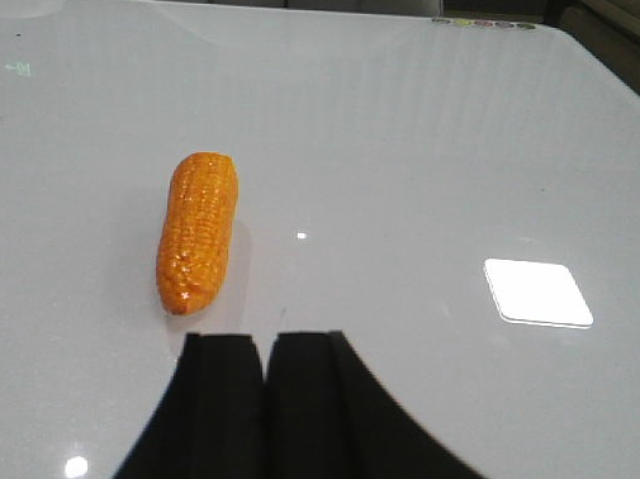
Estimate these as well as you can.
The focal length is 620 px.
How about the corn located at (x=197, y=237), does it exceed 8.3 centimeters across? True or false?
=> False
